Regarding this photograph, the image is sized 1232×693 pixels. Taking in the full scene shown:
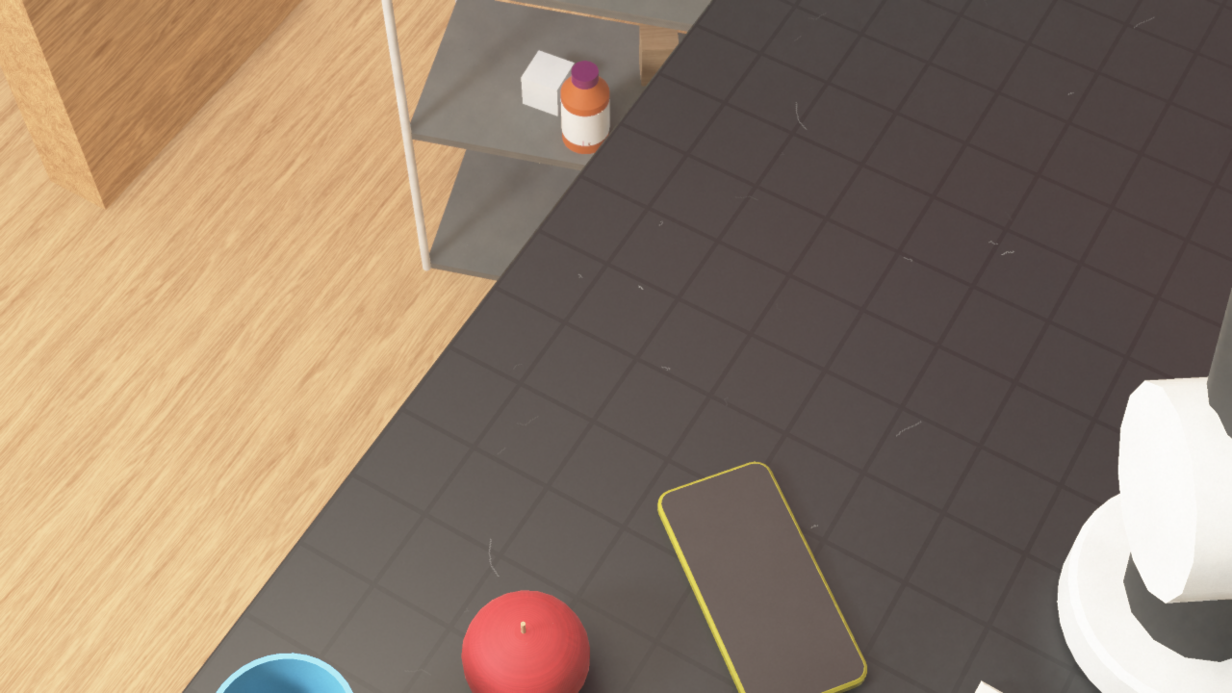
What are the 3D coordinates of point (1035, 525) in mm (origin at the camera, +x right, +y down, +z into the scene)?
(244, 104, 1020)

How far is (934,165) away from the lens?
45.78 inches

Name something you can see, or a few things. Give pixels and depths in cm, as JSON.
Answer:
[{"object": "phone", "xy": [760, 585], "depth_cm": 99.0}]

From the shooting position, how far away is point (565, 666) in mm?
916

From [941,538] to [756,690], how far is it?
5.84 inches

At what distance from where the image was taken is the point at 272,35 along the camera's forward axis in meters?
2.44

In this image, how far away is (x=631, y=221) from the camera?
1.14m

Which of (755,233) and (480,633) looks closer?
(480,633)

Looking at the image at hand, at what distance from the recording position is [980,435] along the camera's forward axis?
1.05 m

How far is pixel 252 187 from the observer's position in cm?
229.4

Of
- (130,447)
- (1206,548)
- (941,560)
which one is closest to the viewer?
(1206,548)

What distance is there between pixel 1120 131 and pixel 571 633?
534 mm

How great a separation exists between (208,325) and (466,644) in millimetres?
1332

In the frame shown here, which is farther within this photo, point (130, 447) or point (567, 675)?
point (130, 447)

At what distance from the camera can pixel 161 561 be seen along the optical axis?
2.00 meters

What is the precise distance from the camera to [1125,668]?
93.6cm

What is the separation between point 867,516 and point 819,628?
82 millimetres

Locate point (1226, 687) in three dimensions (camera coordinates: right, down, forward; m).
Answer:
(0.324, 0.181, 0.930)
